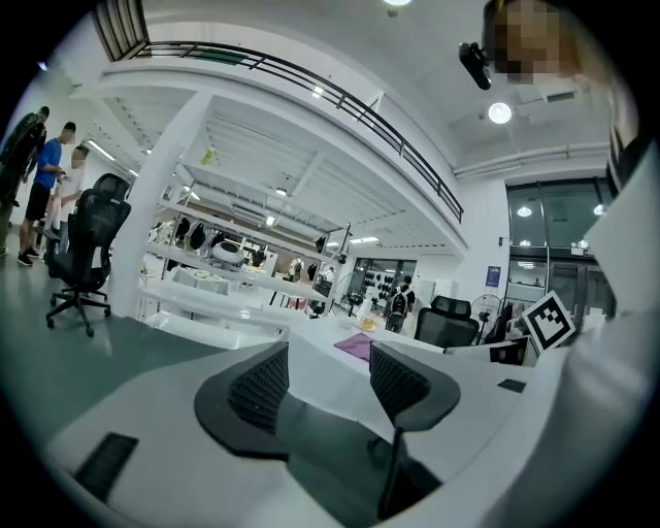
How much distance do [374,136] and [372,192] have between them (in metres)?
1.07

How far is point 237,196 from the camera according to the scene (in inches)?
67.66

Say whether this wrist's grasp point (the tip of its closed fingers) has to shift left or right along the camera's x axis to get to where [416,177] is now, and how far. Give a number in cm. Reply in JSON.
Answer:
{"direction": "right", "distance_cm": 130.9}

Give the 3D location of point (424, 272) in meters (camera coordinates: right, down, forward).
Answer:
(2.811, 0.282, 4.218)

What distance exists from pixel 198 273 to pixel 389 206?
3.66m

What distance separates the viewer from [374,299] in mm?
5696

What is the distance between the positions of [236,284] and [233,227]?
154.37 inches

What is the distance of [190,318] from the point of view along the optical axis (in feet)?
5.56

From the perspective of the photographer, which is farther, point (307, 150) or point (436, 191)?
point (436, 191)

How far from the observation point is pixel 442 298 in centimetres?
122.9

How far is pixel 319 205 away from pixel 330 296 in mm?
2801

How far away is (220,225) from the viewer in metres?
1.33

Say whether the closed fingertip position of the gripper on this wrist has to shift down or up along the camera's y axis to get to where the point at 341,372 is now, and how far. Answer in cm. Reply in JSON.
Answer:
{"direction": "down", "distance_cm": 29.8}

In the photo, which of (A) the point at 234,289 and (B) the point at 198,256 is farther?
(A) the point at 234,289

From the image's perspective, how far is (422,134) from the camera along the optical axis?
2830mm

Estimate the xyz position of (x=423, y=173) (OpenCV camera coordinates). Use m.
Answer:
(1.871, -1.805, 2.591)

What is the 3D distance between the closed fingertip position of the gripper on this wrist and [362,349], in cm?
58.6

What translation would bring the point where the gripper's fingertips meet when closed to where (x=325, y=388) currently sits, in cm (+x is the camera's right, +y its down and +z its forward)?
(-2.4, 36.8, 32.9)

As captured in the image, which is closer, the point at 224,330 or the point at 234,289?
the point at 224,330

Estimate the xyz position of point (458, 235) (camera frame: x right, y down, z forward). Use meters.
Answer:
(2.994, -0.649, 2.995)

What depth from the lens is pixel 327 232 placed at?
2.28 metres

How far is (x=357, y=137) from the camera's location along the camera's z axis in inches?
63.10

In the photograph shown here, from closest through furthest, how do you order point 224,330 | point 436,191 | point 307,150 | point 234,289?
point 224,330, point 307,150, point 436,191, point 234,289

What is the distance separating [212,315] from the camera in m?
1.20

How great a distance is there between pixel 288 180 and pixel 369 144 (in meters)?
1.91

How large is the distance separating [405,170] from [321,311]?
11.147 ft

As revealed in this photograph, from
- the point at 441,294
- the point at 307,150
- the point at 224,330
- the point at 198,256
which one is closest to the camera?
the point at 198,256
